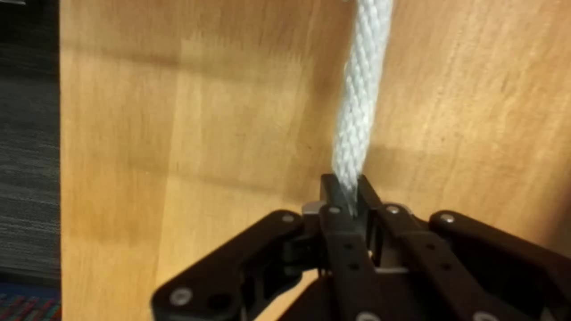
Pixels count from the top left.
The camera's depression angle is 70°.
